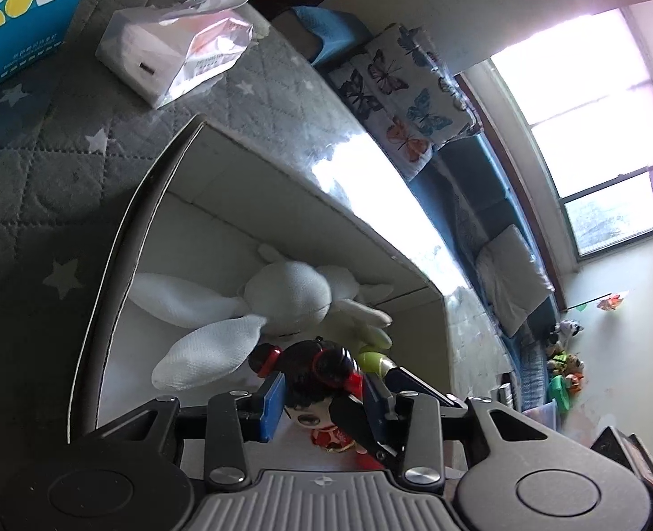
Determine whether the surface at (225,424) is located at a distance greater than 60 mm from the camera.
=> Yes.
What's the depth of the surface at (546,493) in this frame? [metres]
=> Around 0.043 m.
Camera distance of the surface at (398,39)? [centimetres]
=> Around 122.5 cm.
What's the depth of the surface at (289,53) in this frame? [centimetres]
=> Around 42.0 cm.
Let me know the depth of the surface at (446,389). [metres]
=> Around 0.279 m.
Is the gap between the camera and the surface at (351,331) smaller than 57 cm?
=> Yes.
